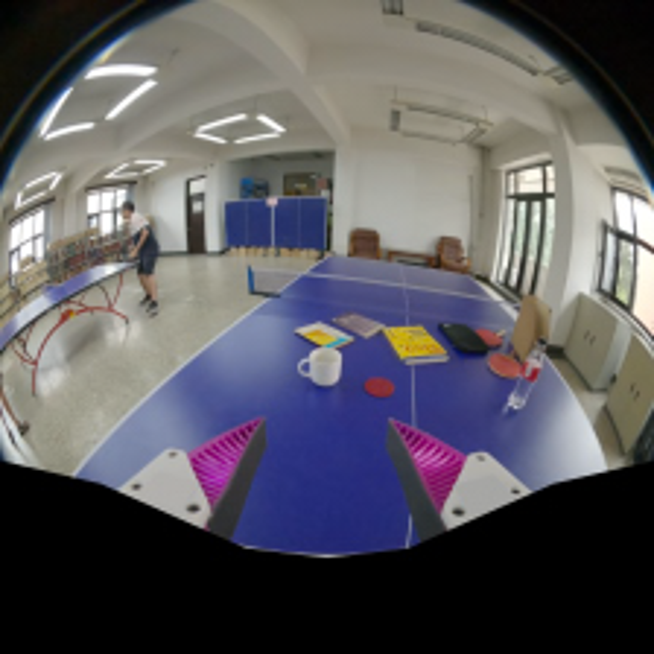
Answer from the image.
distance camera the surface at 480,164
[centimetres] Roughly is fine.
The camera is 467 centimetres from the surface at 480,164.

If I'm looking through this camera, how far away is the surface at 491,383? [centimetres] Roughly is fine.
Around 74 centimetres.

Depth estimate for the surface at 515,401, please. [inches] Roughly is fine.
Roughly 24 inches from the viewpoint.

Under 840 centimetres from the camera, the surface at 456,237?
Yes.

